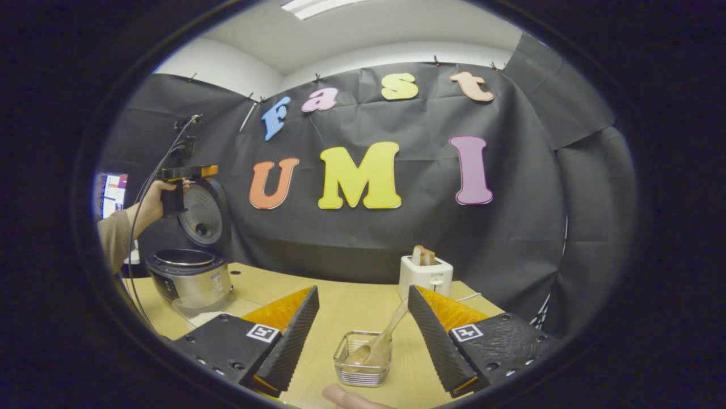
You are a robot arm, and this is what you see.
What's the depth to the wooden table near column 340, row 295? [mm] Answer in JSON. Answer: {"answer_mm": 603}
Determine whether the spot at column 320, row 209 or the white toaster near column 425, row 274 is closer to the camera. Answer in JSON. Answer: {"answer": "white toaster near column 425, row 274"}
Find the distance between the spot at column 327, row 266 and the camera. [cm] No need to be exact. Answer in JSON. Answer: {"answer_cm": 76}
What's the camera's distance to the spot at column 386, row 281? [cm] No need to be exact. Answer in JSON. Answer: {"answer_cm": 71}
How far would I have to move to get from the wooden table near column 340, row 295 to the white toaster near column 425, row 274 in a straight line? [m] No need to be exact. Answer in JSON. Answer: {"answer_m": 0.32}
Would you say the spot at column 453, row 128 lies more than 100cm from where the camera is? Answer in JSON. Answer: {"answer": false}
